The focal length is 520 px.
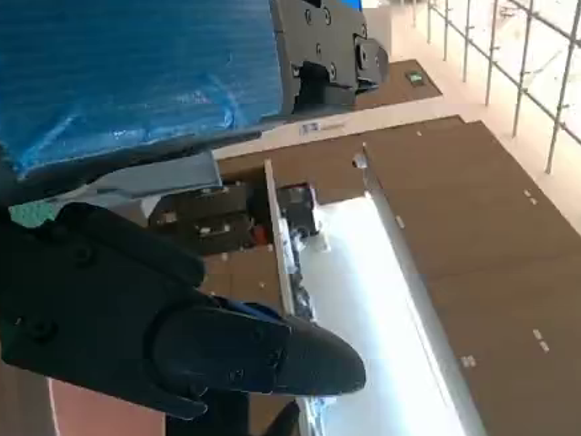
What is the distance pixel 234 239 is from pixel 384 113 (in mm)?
1941

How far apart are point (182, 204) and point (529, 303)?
2087mm

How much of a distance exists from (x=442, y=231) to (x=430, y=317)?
58.5 cm

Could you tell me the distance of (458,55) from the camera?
4.827m

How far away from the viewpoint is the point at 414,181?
3.350 m

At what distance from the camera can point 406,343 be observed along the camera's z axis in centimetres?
263.5

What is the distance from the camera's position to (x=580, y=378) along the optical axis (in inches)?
83.52

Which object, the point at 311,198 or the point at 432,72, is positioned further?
the point at 432,72

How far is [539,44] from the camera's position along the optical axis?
3858mm

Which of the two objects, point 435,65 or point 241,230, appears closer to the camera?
point 241,230

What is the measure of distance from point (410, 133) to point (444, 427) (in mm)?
2186

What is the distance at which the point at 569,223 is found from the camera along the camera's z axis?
2.838m

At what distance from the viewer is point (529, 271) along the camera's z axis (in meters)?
2.616

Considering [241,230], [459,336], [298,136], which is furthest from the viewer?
[298,136]

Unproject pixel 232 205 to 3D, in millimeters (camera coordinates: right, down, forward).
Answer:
(-366, -79, 3291)

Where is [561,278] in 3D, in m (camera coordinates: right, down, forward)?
(1.351, 0.301, 2.556)

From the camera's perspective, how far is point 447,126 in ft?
12.497

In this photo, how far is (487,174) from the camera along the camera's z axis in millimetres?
3284

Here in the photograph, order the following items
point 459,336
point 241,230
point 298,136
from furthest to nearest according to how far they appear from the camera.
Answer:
point 298,136, point 241,230, point 459,336

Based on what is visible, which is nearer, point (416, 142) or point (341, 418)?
point (341, 418)

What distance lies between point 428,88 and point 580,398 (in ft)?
10.316

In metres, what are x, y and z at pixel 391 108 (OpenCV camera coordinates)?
(0.849, -0.920, 4.395)

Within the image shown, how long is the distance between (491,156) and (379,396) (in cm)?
184.4
